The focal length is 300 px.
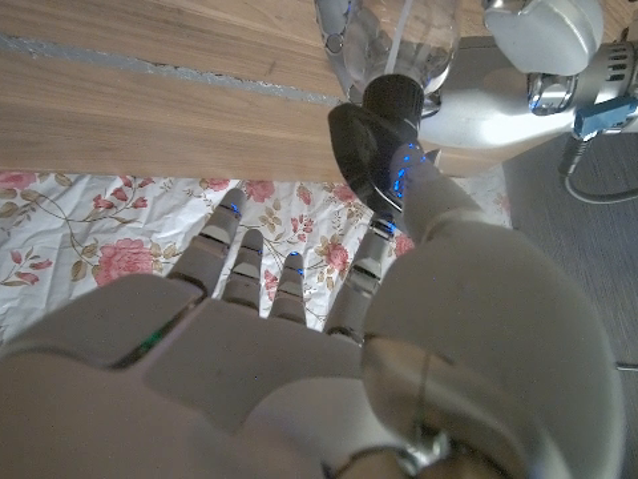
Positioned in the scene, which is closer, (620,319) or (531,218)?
(620,319)

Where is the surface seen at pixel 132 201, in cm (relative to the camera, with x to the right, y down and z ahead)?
(-31.5, -5.9, 51.3)

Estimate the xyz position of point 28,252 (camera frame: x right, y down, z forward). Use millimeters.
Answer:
(-419, 17, 441)

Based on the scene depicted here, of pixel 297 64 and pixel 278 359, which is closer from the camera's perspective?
pixel 278 359

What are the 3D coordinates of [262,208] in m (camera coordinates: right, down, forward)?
(-0.115, -0.058, 0.613)

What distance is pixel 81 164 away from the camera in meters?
0.46

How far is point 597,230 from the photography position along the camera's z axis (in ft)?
4.92

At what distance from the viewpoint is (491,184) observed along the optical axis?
90.1 cm

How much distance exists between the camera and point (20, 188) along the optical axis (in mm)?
452

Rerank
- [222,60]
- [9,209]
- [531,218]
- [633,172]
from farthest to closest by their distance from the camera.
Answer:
[531,218], [633,172], [9,209], [222,60]

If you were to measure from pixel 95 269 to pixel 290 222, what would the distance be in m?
0.34

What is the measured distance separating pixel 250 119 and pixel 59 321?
0.40 m

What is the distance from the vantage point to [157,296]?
7.1 centimetres

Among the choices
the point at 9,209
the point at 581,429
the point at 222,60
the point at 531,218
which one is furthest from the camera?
the point at 531,218

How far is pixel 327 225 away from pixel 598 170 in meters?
1.65

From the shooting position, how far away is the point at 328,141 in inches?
20.36

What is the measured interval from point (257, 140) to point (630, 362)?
2.02m

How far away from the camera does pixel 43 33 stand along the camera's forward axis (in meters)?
0.26

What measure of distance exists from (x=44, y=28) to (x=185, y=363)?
1.097 feet

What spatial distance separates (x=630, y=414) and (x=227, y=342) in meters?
2.24

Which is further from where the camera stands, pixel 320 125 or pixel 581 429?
pixel 320 125

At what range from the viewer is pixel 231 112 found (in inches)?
15.72

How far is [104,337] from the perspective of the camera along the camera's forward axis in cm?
5.9
